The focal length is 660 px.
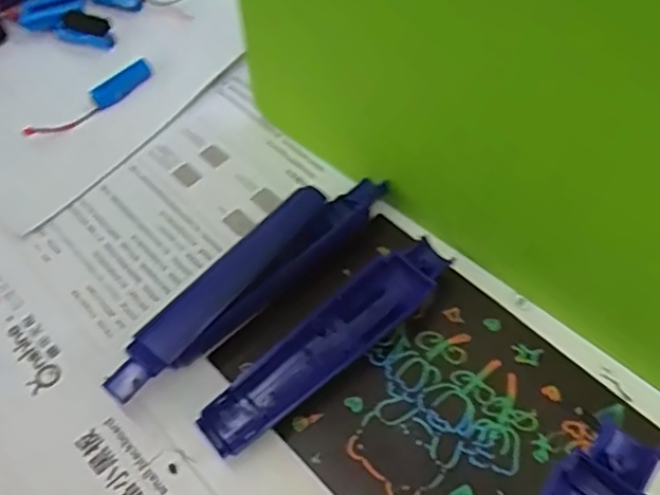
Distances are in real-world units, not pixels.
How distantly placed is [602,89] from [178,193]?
1.323ft

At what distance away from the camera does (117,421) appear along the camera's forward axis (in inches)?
14.54

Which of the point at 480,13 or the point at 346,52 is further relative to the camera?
the point at 480,13

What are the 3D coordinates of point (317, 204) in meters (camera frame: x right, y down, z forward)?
(-0.008, -0.027, 0.415)

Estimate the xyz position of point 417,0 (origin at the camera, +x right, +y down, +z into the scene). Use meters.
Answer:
(0.064, -0.181, 0.479)

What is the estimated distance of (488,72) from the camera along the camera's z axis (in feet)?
1.824

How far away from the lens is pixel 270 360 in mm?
369

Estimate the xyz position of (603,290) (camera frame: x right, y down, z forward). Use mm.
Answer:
(274, 43, 656)

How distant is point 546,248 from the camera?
0.643 m

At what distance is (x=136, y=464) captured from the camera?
356 millimetres

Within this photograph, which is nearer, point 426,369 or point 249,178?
point 426,369

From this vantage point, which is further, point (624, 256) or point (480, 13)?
point (624, 256)

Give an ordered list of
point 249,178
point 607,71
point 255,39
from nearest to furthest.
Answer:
point 255,39 < point 249,178 < point 607,71

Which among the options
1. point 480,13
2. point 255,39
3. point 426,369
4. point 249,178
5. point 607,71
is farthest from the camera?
point 607,71

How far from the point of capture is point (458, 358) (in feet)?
1.232

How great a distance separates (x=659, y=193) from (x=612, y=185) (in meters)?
0.048

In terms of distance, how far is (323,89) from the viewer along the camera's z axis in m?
0.473

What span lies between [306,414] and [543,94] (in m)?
0.381

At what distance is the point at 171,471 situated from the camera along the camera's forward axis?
0.355 meters

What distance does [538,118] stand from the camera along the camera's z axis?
1.963 ft

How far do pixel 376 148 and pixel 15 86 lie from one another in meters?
0.289

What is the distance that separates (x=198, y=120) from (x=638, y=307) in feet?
1.529

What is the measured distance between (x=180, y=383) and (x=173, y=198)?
130 millimetres
